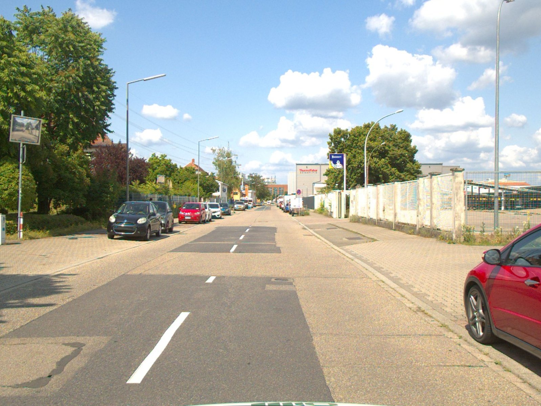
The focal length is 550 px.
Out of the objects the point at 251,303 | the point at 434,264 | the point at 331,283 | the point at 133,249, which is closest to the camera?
the point at 251,303

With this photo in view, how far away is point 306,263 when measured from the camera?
13495 mm

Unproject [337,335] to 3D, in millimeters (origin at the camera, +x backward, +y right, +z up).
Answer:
(-6346, 782, -1462)

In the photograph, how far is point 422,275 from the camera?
36.3 ft

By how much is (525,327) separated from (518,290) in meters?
0.34

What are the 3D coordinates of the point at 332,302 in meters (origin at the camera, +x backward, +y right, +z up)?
(-8.40, 0.95, -1.46)

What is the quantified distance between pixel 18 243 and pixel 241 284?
437 inches

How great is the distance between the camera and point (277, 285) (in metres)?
9.97

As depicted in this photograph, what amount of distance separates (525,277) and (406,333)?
1752mm

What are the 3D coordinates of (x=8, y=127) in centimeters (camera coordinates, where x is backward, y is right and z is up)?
(-2031, -980, 269)

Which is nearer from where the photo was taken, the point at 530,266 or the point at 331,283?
the point at 530,266

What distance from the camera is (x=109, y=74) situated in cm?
3113

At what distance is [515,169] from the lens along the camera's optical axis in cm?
1785

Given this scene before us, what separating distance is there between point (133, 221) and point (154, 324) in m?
15.6

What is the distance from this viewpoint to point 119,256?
15.1m

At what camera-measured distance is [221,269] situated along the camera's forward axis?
12.2m

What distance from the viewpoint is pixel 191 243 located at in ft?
64.5

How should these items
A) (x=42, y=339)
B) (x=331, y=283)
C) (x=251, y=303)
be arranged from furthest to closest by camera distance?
(x=331, y=283) > (x=251, y=303) > (x=42, y=339)

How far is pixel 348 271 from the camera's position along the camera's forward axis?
1196 cm

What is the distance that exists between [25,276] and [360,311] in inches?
282

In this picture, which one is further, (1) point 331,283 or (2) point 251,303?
(1) point 331,283

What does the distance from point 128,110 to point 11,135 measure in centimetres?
1444
